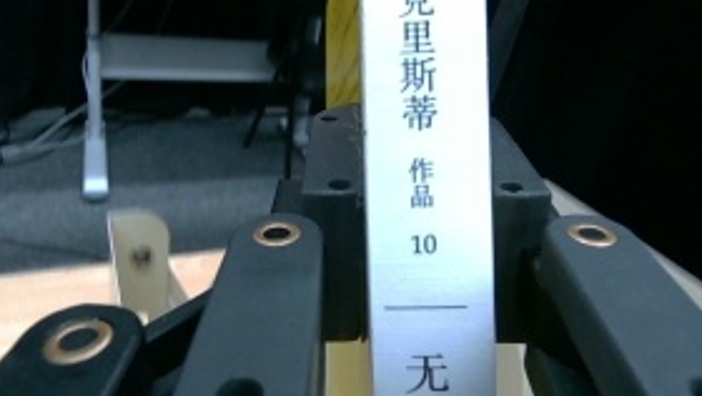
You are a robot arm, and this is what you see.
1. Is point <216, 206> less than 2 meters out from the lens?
Yep
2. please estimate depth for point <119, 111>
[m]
2.05 meters
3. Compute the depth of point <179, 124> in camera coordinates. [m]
2.18 meters
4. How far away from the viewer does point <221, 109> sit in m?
2.24 meters
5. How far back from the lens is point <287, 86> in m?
1.88 meters
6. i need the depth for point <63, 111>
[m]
2.01 meters
